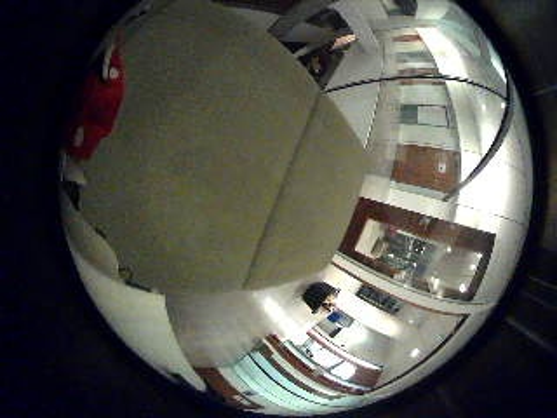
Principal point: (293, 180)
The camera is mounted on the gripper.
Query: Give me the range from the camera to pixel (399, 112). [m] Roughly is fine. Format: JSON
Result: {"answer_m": 2.23}
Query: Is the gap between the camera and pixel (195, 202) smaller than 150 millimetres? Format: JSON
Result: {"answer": false}
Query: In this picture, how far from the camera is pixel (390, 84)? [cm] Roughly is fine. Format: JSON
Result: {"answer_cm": 225}
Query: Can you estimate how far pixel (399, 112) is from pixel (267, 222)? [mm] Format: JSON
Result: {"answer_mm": 3459}
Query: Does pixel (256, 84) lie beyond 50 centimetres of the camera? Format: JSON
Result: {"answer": false}
